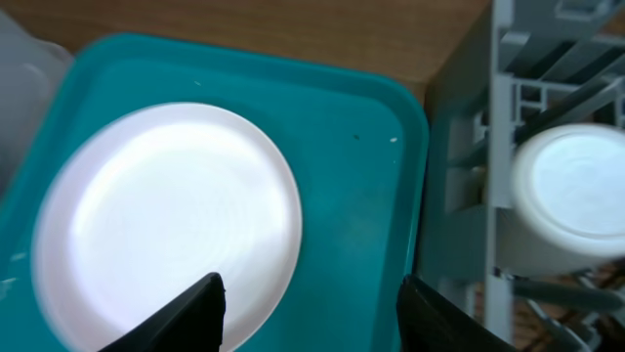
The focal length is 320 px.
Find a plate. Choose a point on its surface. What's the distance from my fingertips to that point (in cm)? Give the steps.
Where the fingertips would meet: at (309, 291), depth ≈ 9.5 cm
Plate: at (167, 225), depth ≈ 24.9 cm
Forward = object depth - fingertip depth = 24.9 - 9.5 = 15.4 cm
Right of the fingertips ≈ -11.2 cm
Down from the fingertips ≈ 0.5 cm
Distance = √(forward² + right² + down²) = √(15.4² + (-11.2)² + 0.5²) = 19.0 cm
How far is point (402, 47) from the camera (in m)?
0.28
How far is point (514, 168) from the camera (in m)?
0.14
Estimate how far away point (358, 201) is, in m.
0.25
